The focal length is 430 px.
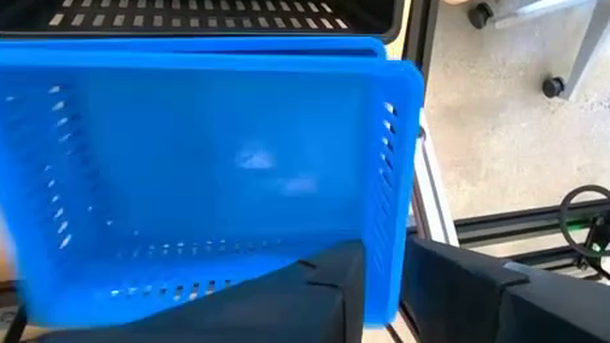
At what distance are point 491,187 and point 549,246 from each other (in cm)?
107.9

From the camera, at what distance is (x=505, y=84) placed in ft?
4.09

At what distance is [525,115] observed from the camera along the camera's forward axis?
4.316ft

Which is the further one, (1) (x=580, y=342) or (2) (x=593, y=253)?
(2) (x=593, y=253)

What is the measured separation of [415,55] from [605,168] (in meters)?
1.64

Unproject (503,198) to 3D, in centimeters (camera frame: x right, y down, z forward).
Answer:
(71.1, 9.6, 145.5)

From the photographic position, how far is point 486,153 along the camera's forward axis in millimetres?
1345

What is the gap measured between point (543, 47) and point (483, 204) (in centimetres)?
54.7

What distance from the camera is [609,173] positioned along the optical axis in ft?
5.04

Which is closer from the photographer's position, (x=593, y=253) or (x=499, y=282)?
(x=499, y=282)

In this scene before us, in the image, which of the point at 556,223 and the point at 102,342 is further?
the point at 556,223

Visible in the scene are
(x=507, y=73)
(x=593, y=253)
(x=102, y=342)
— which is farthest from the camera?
(x=507, y=73)

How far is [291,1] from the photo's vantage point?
254 millimetres

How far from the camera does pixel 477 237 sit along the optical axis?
1.298 feet

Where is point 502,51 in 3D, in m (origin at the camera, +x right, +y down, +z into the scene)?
(0.577, -0.351, 1.197)

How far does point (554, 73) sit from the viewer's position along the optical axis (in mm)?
1271

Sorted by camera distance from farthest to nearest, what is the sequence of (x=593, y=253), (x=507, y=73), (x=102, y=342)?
(x=507, y=73), (x=593, y=253), (x=102, y=342)

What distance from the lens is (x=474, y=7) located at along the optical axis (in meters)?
1.11

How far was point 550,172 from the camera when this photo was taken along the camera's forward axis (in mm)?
1455

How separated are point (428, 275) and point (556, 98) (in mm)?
1493

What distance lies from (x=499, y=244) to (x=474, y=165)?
1.02m

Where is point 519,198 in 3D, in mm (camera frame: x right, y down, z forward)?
(783, 98, 1477)

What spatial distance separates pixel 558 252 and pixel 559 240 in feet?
0.05
